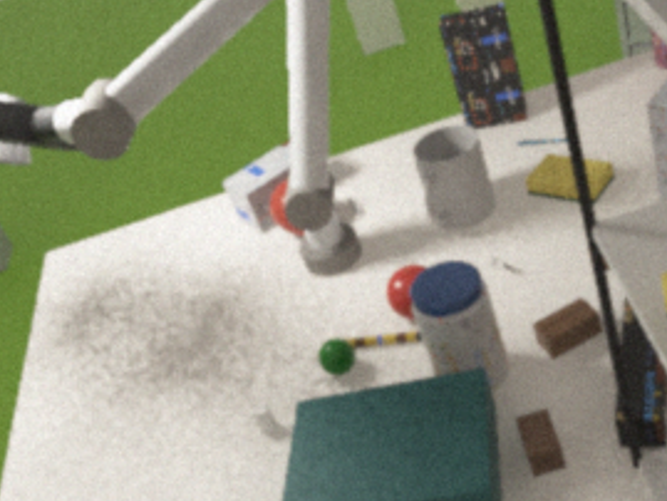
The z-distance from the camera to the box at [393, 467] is 3.1 feet.
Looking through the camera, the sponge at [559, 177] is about 4.2 feet away.
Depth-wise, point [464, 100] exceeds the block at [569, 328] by 1.3 feet.
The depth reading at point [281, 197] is 4.5 feet.
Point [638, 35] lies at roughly 7.8 feet from the camera.
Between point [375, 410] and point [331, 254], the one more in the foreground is point [375, 410].
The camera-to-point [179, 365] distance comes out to 4.1 feet.
